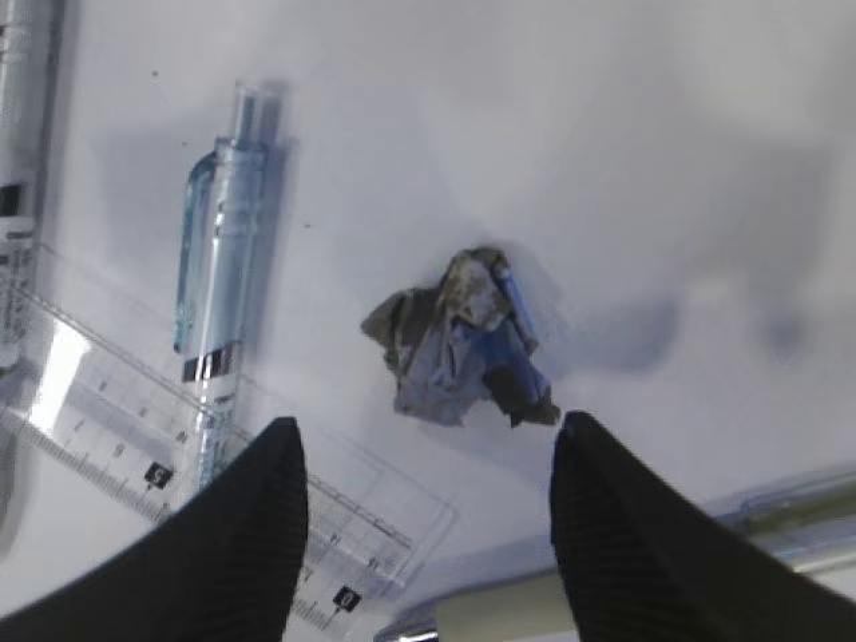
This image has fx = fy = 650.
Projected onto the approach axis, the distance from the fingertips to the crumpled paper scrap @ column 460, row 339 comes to 1.6 centimeters.
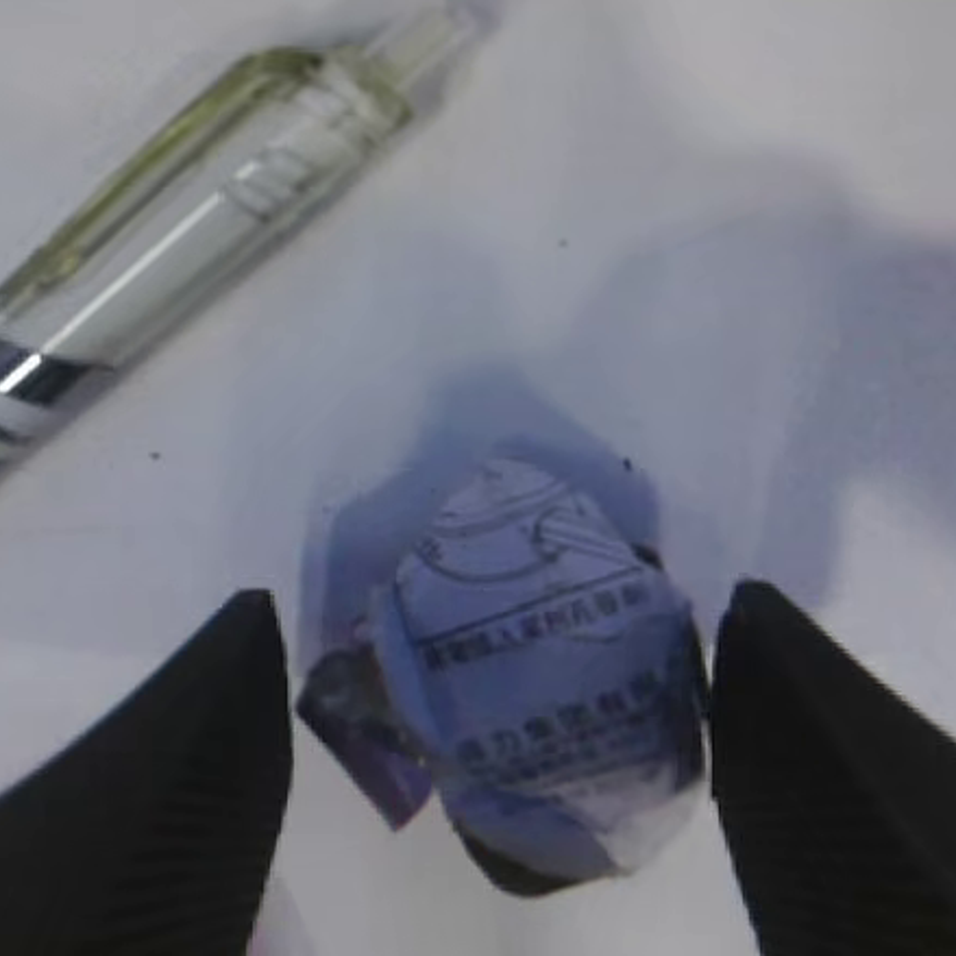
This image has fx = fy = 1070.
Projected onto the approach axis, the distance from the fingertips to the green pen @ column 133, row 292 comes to 0.7 centimeters.
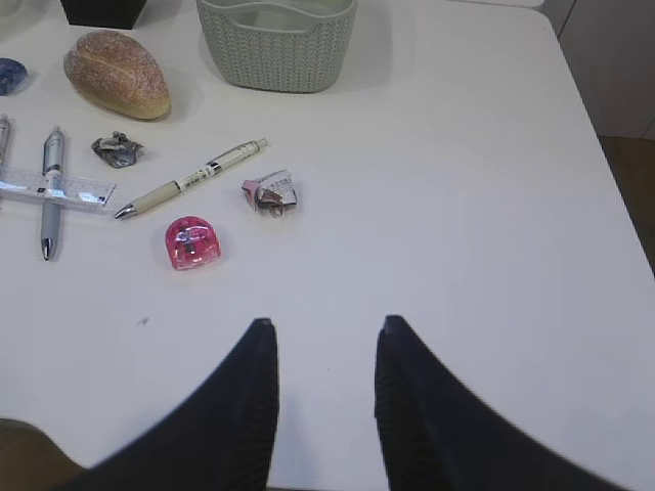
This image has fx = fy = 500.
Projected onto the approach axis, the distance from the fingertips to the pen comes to 30.8 centimeters.
